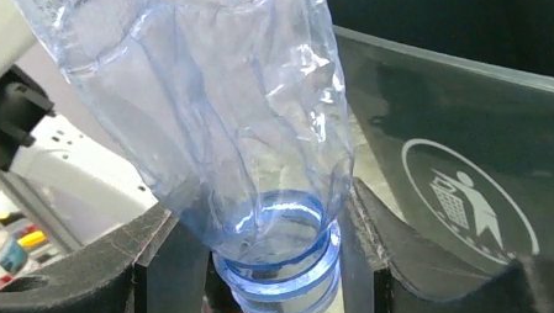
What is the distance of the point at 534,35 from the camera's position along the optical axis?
565mm

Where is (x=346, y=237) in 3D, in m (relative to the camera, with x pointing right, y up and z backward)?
(0.014, -0.016, -0.108)

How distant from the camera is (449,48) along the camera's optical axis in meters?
0.543

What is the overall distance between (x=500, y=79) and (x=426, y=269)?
0.222 m

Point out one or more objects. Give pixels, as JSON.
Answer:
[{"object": "bottle", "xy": [185, 60]}]

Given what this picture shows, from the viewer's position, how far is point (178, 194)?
104mm

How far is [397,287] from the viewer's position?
0.225 feet

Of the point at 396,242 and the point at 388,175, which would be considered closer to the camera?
the point at 396,242

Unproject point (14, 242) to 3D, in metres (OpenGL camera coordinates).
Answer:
(-0.391, -0.127, -0.821)

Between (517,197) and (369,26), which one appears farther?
(369,26)

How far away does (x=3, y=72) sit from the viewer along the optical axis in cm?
51.7

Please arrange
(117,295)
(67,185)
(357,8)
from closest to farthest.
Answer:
(117,295), (357,8), (67,185)

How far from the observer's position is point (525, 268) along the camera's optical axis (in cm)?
3.4

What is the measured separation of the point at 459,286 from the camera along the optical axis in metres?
0.069

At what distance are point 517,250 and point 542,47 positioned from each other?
0.276 m

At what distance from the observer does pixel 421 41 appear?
52.4 cm

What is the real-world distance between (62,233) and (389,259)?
3.002 ft

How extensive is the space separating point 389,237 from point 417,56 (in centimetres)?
24.4
